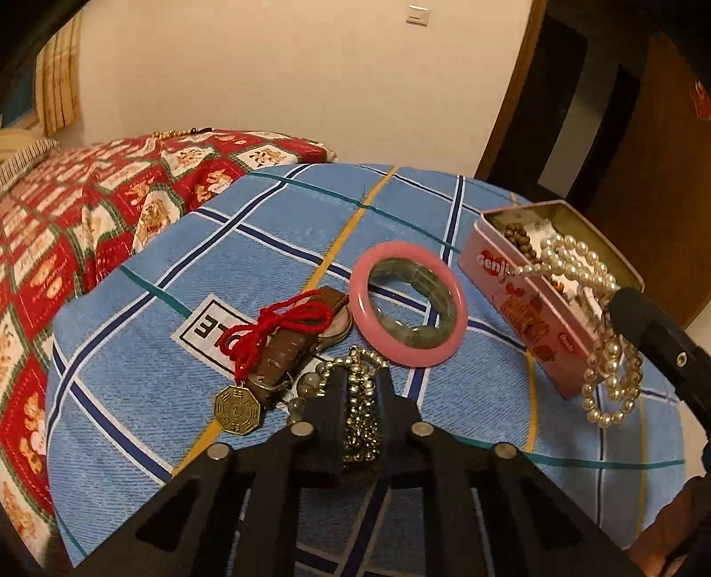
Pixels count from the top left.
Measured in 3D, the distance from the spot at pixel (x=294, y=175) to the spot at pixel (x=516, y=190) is 2827 mm.
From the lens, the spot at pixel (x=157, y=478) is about 74 mm away.
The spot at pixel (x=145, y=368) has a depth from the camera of 101 mm.
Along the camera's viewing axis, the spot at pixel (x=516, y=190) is 2263 mm out.
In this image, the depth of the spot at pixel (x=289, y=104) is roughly 1017 mm.
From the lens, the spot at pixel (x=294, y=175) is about 232 mm away.
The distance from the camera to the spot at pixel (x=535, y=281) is 147 mm.
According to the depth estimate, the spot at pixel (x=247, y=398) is 109 mm from the camera.
